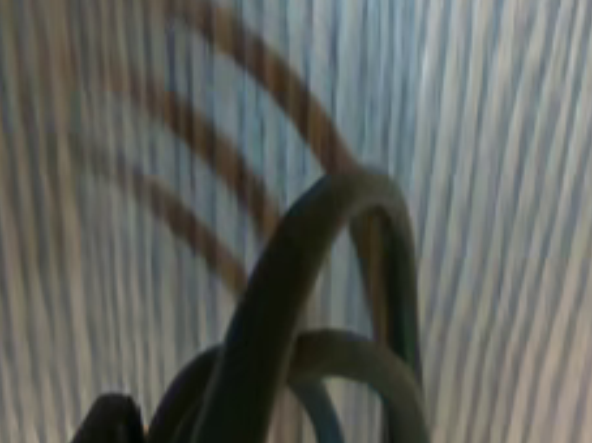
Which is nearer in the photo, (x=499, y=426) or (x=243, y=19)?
(x=243, y=19)

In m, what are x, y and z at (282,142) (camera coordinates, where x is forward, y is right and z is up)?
(0.125, -0.002, 0.012)

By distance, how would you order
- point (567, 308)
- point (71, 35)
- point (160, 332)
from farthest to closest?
point (567, 308) > point (160, 332) > point (71, 35)

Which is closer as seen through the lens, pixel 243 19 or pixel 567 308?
pixel 243 19

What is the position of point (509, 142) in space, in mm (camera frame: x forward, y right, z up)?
(138, 33, 13)

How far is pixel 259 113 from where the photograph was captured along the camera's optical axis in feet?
0.40

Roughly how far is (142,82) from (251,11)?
18 mm

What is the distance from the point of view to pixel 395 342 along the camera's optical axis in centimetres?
14.8

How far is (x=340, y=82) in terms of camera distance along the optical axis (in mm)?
123

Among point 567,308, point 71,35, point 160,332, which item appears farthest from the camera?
point 567,308

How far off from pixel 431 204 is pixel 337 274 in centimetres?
1.8

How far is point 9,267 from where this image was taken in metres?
0.12

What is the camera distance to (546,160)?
0.14 m

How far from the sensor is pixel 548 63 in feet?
0.44

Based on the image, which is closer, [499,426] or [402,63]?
[402,63]

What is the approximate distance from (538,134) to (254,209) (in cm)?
4.7

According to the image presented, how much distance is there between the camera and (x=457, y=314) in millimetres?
150

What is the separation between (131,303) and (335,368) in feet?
0.12

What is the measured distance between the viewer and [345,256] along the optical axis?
0.448 feet

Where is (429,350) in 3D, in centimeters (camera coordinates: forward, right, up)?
(15.1, 2.2, -2.2)

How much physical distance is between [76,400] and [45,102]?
0.164ft

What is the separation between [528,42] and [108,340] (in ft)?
0.26

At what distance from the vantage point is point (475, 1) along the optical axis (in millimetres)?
125
